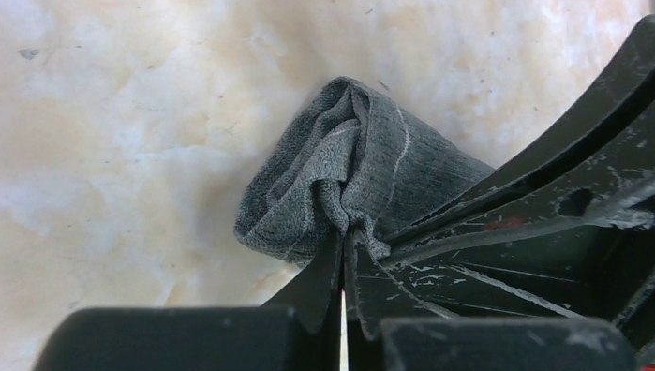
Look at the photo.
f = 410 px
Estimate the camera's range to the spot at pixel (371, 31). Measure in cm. 18.0
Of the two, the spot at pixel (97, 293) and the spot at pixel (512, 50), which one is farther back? spot at pixel (512, 50)
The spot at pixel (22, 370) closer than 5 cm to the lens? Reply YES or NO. NO
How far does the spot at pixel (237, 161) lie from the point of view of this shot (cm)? 15.3
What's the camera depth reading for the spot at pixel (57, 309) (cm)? 12.7
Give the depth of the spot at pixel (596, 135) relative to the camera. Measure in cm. 10.9
